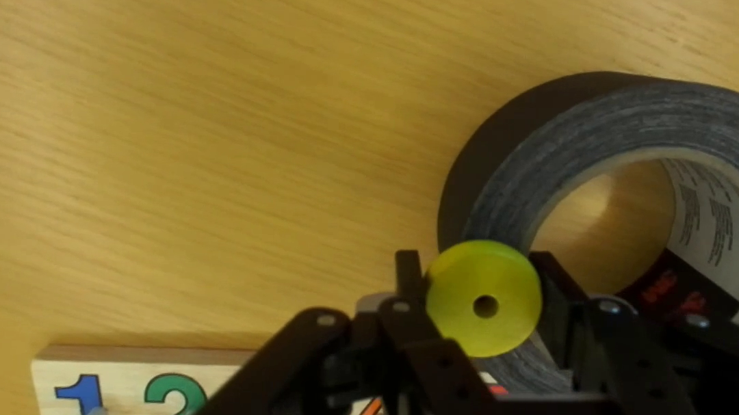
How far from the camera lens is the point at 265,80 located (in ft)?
0.610

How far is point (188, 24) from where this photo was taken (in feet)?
0.591

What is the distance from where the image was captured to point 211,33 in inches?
7.12

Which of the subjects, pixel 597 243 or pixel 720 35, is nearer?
pixel 720 35

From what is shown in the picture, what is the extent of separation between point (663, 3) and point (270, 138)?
0.492ft

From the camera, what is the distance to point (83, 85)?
0.615 feet

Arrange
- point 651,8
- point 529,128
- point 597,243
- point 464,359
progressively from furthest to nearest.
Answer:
point 597,243
point 651,8
point 529,128
point 464,359

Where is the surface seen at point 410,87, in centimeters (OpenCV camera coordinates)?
(1.5, -4.5, 18.6)

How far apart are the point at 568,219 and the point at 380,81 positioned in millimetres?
95

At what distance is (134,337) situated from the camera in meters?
0.223

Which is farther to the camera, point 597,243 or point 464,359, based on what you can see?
point 597,243

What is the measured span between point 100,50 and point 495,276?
15.8cm

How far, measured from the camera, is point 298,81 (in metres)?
0.186

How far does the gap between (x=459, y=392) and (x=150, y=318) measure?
173 millimetres

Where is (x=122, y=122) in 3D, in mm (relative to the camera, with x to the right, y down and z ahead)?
(-92, -32, 192)

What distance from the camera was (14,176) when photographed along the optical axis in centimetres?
19.9

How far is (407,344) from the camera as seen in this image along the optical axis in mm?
103

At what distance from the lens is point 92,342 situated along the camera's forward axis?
22.4cm

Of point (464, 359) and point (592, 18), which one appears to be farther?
point (592, 18)

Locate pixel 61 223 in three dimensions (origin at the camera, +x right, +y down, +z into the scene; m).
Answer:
(-0.123, 0.006, 0.206)

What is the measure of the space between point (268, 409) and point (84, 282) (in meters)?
0.161

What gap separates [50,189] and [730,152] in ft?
0.780

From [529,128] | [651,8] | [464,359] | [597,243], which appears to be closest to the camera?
[464,359]
